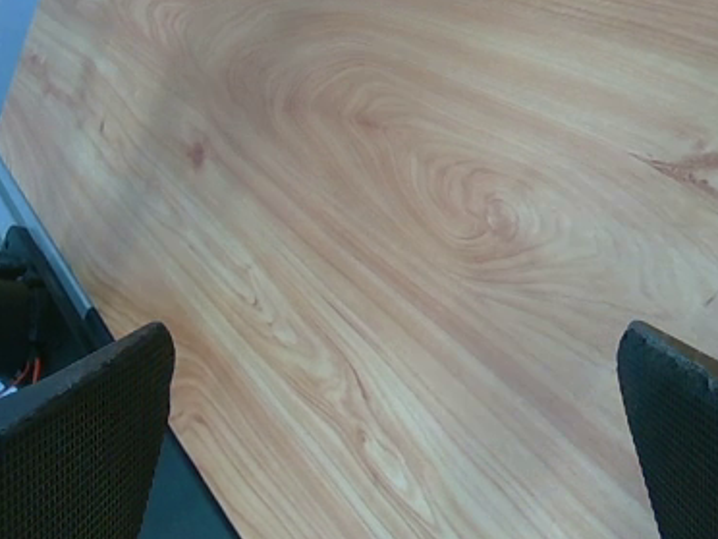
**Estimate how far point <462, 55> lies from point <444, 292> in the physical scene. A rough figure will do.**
8 centimetres

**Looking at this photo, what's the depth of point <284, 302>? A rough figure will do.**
31 centimetres

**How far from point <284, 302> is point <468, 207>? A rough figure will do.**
10 centimetres

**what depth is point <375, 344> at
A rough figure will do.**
27 centimetres

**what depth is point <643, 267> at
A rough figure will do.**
19 centimetres

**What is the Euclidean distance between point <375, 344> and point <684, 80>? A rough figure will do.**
13 centimetres

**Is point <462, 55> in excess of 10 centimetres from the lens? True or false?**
True

